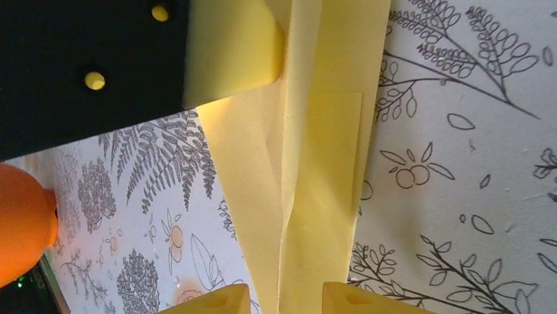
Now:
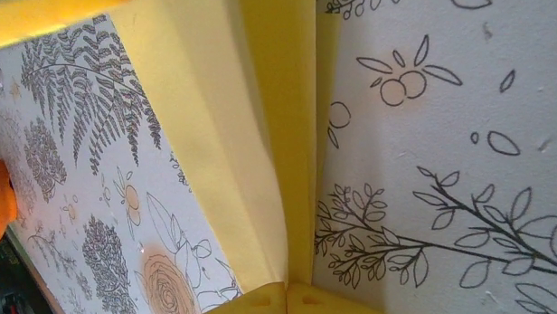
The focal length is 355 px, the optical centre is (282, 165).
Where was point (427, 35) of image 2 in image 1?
[431, 142]
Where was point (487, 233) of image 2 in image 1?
[471, 292]
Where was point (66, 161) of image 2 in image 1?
[118, 199]
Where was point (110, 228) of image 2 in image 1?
[150, 262]
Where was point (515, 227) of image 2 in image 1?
[491, 288]
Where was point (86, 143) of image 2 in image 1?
[141, 185]
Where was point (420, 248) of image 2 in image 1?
[420, 299]
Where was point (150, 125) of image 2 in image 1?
[205, 178]
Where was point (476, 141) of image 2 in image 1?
[463, 221]
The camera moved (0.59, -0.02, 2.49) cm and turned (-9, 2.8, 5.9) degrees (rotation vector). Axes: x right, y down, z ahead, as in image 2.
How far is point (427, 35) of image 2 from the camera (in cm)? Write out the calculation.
In image 1: (431, 142)
Lens distortion: small
With the camera's turn undone = (431, 142) rotated by (9, -2.8, -5.9) degrees = (409, 71)
Disparity in y = 71 - 35 = 36 px
Pixels from centre = 71 - 165 = -94 px
Depth = (focal length * move down - pixels from centre * move ahead) / disparity = (355 * (-0.02) - (-94) * 2.49) / 36 = (-7.1 - (-234.06)) / 36 = 226.96 / 36 = 6.3 cm
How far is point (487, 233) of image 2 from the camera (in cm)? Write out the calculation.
In image 1: (471, 292)
Lens distortion: small
With the camera's turn undone = (471, 292) rotated by (9, -2.8, -5.9) degrees = (451, 212)
Disparity in x = 451 - 487 = -36 px
Pixels from centre = 451 - 282 = 169 px
Depth = (focal length * move right - pixels from centre * move ahead) / disparity = (355 * 0.59 - 169 * 2.49) / (-36) = (209.45 - 420.81) / (-36) = -211.36 / (-36) = 5.9 cm
